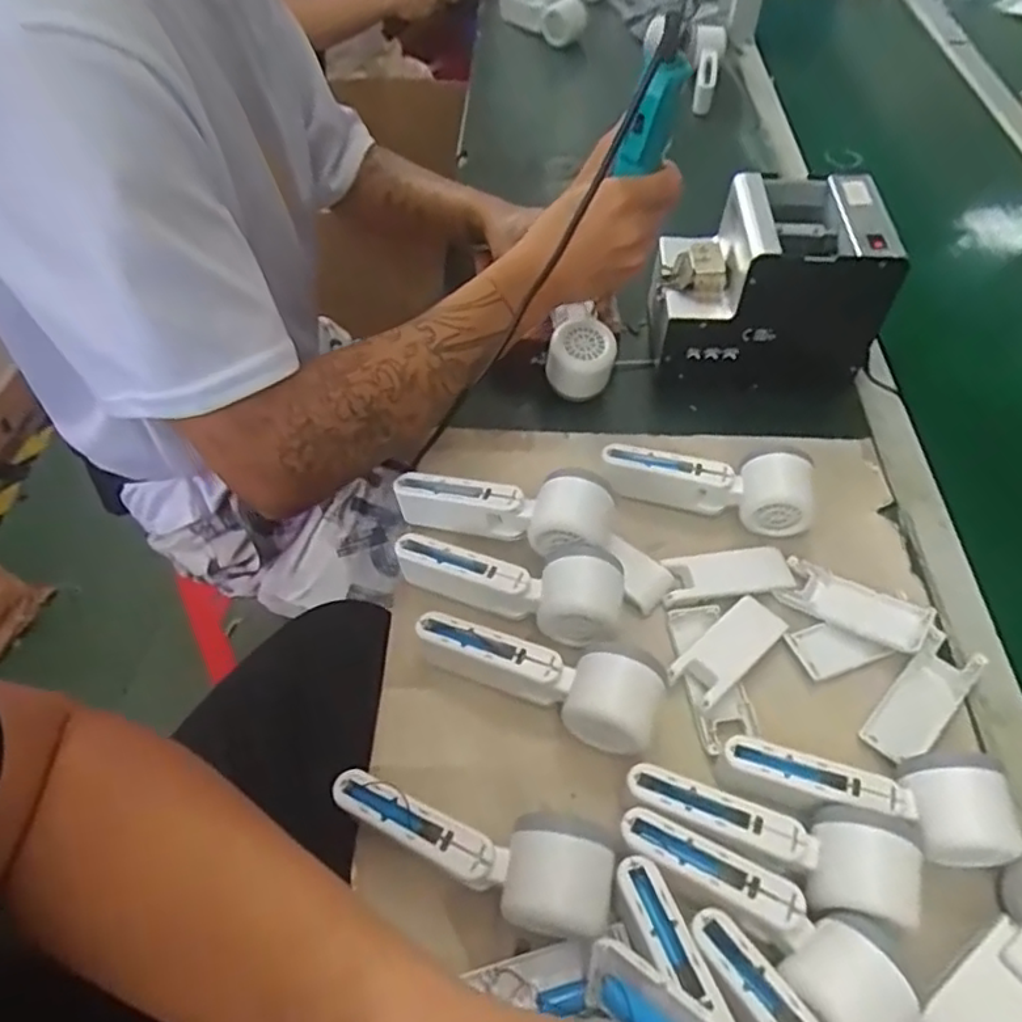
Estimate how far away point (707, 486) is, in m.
0.575
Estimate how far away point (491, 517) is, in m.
0.538
